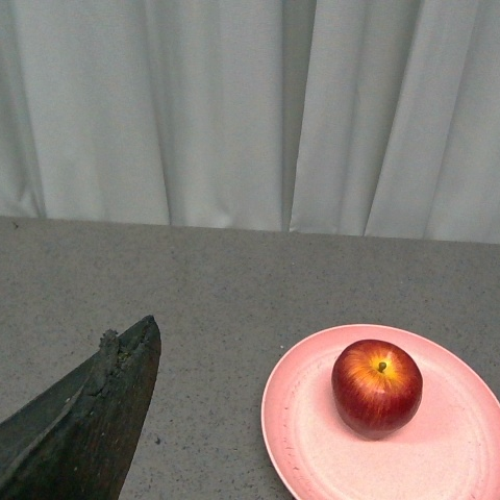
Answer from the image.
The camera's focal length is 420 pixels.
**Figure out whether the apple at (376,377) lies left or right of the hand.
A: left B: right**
B

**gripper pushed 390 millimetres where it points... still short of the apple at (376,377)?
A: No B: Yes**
A

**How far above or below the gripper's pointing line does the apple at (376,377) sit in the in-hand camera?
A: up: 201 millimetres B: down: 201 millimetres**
B

